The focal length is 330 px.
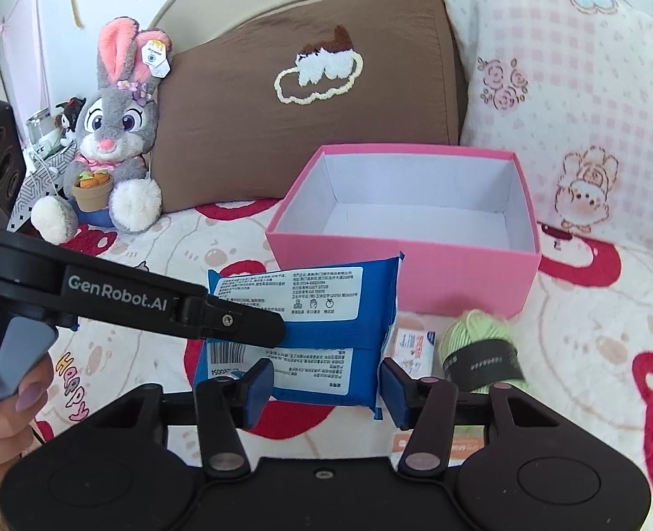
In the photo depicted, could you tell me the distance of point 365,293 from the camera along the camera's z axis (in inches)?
5.82

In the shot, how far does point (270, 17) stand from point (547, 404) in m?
0.71

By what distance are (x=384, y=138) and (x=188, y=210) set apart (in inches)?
16.70

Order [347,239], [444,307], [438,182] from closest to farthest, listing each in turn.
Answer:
[347,239] < [444,307] < [438,182]

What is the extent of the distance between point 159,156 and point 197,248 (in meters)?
0.26

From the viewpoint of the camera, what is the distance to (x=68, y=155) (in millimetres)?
1009

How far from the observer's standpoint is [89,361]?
1.315 feet

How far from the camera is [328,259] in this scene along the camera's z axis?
0.36 metres

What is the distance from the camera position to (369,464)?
5.4 centimetres

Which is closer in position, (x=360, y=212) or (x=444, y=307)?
(x=444, y=307)

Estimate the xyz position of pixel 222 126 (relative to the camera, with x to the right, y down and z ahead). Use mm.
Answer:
(-187, -254, 546)

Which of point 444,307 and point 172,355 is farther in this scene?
point 172,355

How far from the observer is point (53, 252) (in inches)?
2.76

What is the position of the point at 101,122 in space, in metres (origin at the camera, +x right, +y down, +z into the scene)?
(-0.473, -0.313, 0.538)

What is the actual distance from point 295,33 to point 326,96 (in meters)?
0.15

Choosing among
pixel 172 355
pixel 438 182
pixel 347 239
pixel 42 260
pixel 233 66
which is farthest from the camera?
pixel 233 66

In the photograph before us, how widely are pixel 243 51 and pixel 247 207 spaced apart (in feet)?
1.00

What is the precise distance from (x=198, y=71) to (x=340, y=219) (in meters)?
0.43

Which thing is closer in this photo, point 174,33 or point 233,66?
point 233,66

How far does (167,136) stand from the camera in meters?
0.61

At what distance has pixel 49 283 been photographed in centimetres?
7.1

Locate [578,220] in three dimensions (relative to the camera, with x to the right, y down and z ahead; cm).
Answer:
(37.9, -7.6, 39.1)

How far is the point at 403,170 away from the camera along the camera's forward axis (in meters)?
0.47
